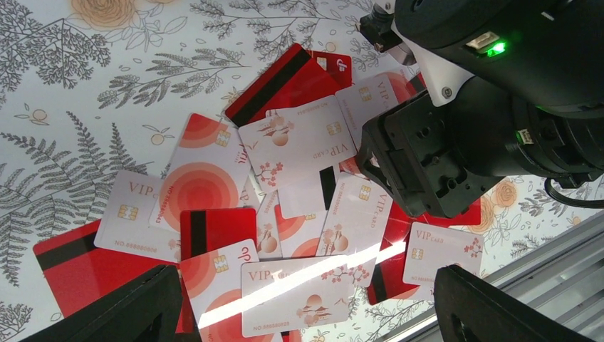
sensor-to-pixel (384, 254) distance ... 26.4 cm
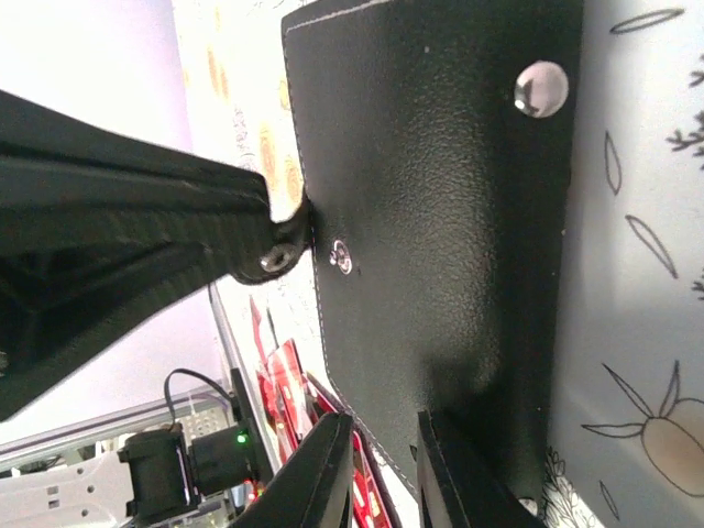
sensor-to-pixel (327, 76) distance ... 10.0 cm
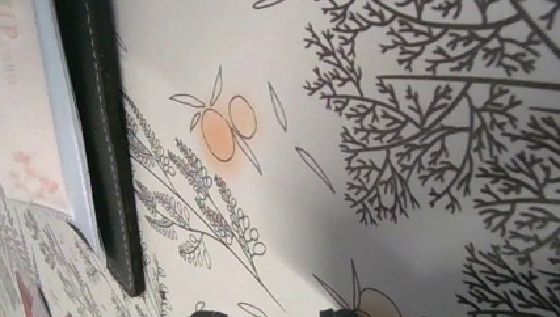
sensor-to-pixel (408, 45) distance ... 6.8 cm
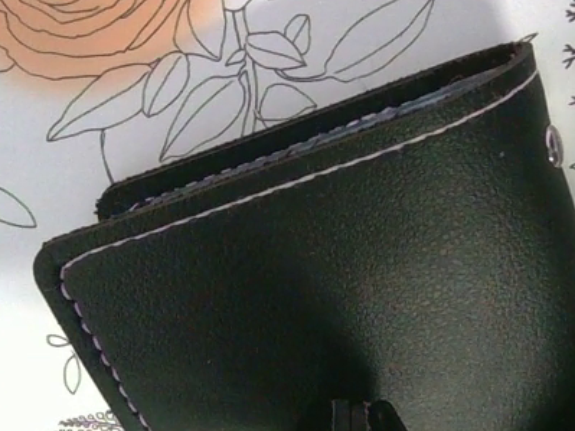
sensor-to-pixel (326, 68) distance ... 9.8 cm
